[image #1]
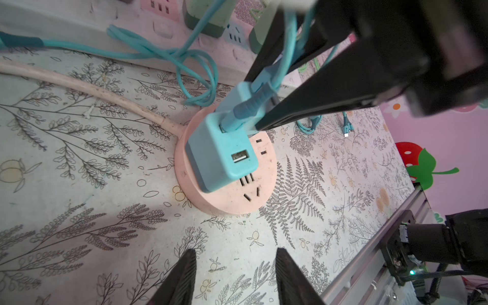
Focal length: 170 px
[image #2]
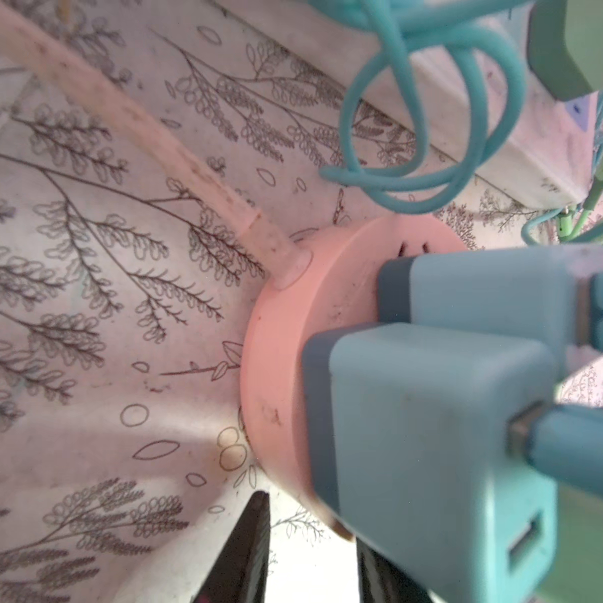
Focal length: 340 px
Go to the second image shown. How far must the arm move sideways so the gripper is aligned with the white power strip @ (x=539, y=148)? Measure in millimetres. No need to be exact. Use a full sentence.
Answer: The lateral offset of the white power strip @ (x=539, y=148) from the gripper fingertips is 105 mm to the right.
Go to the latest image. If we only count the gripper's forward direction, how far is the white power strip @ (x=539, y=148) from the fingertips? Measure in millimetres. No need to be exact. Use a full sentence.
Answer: For the fingertips to be even with the white power strip @ (x=539, y=148), the arm must advance 106 mm.
